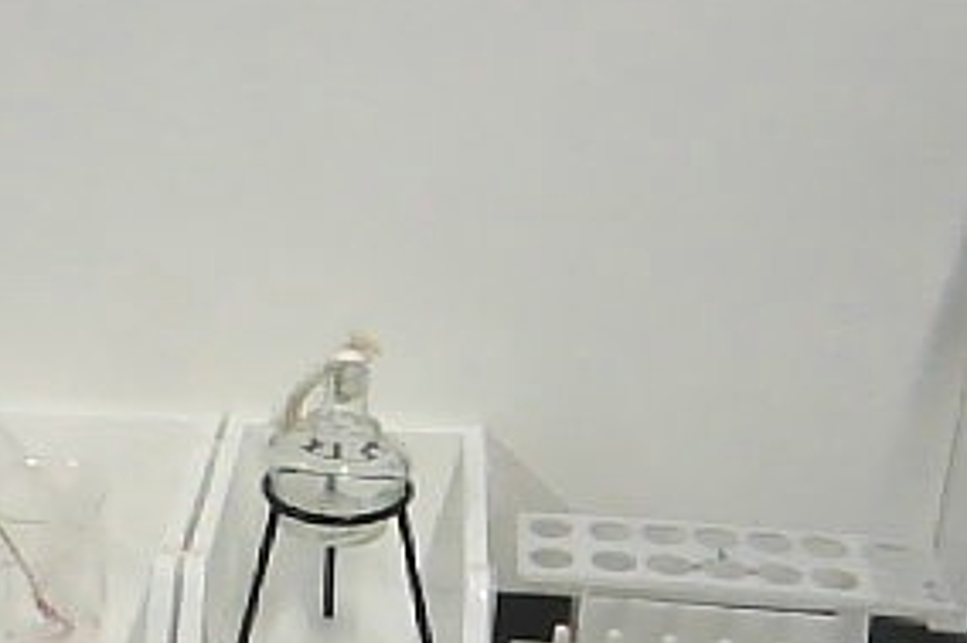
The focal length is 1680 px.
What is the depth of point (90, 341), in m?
1.01
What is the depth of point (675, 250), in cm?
93.9
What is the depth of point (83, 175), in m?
0.96
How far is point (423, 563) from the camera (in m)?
1.02
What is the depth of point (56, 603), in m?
0.99
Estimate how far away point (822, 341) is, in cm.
95.9
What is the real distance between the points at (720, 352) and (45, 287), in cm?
39.5
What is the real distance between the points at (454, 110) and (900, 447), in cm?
33.1
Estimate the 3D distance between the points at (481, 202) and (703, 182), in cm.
12.2
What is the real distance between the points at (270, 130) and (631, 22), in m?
0.20
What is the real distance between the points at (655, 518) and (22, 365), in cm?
39.2
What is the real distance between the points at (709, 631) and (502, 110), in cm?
30.5
